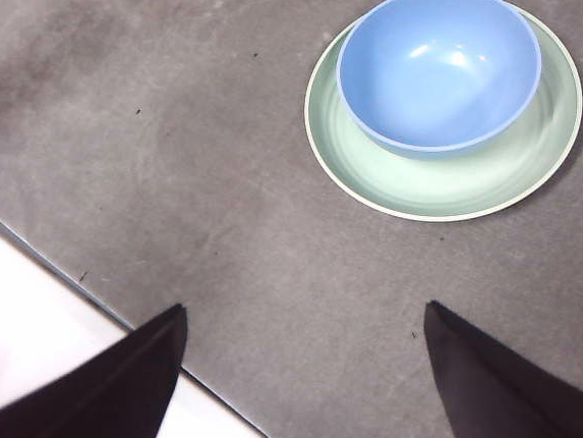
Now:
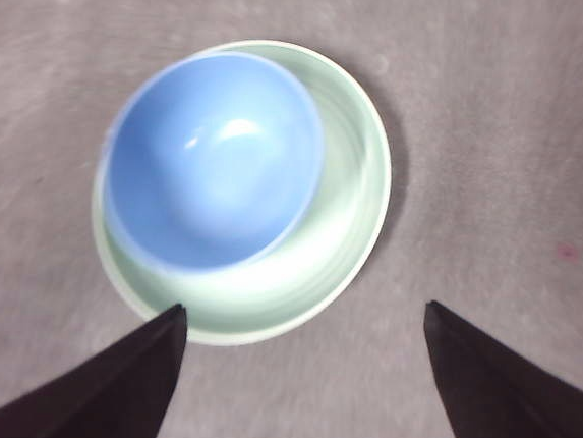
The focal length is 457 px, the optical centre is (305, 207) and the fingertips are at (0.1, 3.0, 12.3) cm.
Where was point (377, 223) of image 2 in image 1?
[547, 173]
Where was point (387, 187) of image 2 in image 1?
[567, 148]
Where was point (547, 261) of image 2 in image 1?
out of view
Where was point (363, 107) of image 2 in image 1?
[567, 78]
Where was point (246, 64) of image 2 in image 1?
[484, 3]
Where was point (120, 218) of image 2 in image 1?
[341, 89]
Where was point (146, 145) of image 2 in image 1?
[371, 46]
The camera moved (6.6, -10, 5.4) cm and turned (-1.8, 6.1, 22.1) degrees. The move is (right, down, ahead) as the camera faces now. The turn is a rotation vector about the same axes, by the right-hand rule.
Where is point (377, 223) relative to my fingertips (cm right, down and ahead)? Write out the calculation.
Same point in image 1: (547, 173)
Lens distortion: small
Corrected for the turn = (547, 173) rotated by (1.8, -6.1, -22.1) degrees = (459, 85)
Parallax in y = 85 − 223 = -138 px
Pixels from centre = 85 − 207 = -122 px
Depth = (focal length × move down − pixels from centre × move ahead) ÷ parallax = (457 × (-10) − (-122) × 5.4) ÷ (-138) = (-4570 − (-658.8)) ÷ (-138) = -3911.2 ÷ (-138) = 28.3 cm
Right of the camera = (x − centre x) × depth ÷ focal length = (377 − 305) × 28.3 ÷ 457 = 4.5 cm
Down from the camera = (y − centre y) × depth ÷ focal length = (223 − 207) × 28.3 ÷ 457 = 1.0 cm
Offset = (right, down, depth) − fingertips = (4.5, 1.0, 28.3) − (0.1, 3.0, 12.3) = (4.4, -2.0, 16.0) cm
If I closed now, would that point be between the fingertips? no
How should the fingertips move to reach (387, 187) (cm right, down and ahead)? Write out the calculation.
Same point in image 1: (567, 148)
Lens distortion: small
Corrected for the turn = (567, 148) rotated by (1.8, -6.1, -22.1) degrees = (467, 55)
Parallax in y = 55 − 187 = -132 px
Pixels from centre = 55 − 207 = -152 px
Depth = (focal length × move down − pixels from centre × move ahead) ÷ parallax = (457 × (-10) − (-152) × 5.4) ÷ (-132) = (-4570 − (-820.8)) ÷ (-132) = -3749.2 ÷ (-132) = 28.4 cm
Right of the camera = (x − centre x) × depth ÷ focal length = (387 − 305) × 28.4 ÷ 457 = 5.1 cm
Down from the camera = (y − centre y) × depth ÷ focal length = (187 − 207) × 28.4 ÷ 457 = -1.2 cm
Offset = (right, down, depth) − fingertips = (5.1, -1.2, 28.4) − (0.1, 3.0, 12.3) = (5.0, -4.2, 16.1) cm
If I closed now, would that point be between the fingertips? no
